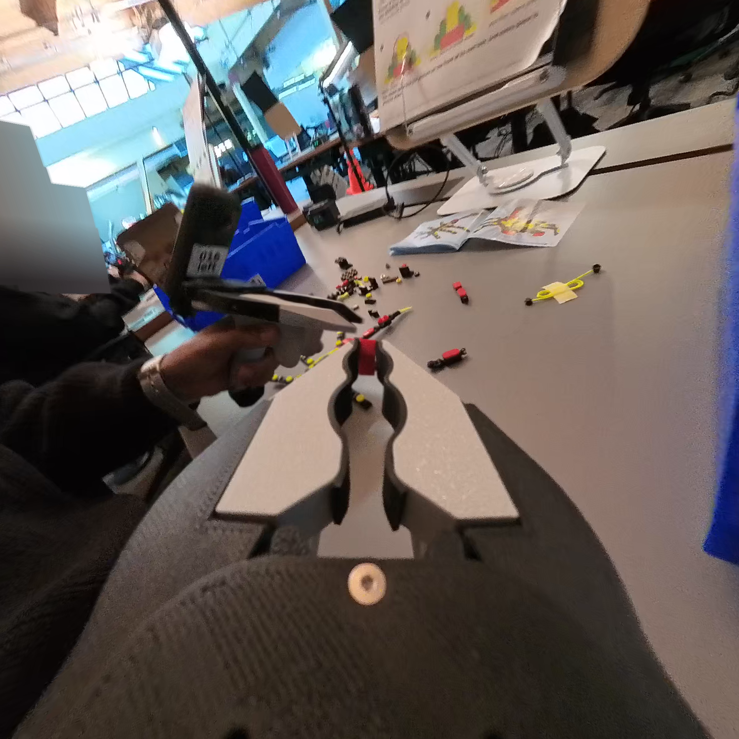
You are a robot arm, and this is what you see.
The spot at (391, 410) appears at a camera distance of 10.7 cm.
Between the spot at (124, 283) and the spot at (439, 349), the nearer to the camera turns out to be the spot at (439, 349).
The depth of the spot at (60, 528) is 22.8 cm.
The actual distance between the spot at (124, 283) and the spot at (439, 349) is close to 105.4 cm.
Taking depth into account, the spot at (60, 528) and the spot at (161, 44) are 736.9 cm apart.
